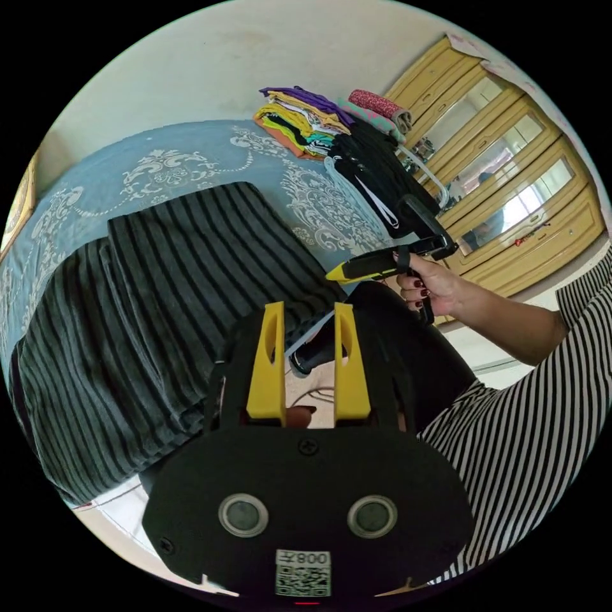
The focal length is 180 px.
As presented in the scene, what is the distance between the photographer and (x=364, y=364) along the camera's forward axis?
80 mm

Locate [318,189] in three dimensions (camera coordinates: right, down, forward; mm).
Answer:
(29, -402, 512)

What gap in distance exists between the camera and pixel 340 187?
0.56m

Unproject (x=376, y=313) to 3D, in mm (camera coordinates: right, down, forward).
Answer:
(140, 5, 361)

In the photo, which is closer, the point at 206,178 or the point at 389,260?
the point at 389,260

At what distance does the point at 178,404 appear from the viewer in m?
0.15

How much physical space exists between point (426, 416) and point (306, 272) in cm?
33.8

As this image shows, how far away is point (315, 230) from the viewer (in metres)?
0.42

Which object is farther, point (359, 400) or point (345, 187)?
point (345, 187)

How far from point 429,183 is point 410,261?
139.6 cm

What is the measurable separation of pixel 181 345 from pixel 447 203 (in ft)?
5.75

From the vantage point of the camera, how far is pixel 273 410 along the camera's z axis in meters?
0.06

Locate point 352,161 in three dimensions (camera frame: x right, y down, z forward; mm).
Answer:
(141, -498, 462)

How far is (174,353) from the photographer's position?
0.573 feet

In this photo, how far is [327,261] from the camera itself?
38.7cm

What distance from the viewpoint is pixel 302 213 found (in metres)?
0.42

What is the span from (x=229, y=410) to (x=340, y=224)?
521 millimetres

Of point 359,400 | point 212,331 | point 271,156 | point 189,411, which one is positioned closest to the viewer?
point 359,400

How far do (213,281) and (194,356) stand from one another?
0.347 ft

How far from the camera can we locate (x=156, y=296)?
183 millimetres

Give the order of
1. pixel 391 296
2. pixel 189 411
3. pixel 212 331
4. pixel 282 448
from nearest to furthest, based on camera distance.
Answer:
pixel 282 448
pixel 189 411
pixel 212 331
pixel 391 296

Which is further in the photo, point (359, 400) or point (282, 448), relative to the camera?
point (359, 400)

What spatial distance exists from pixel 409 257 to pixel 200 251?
0.984 ft
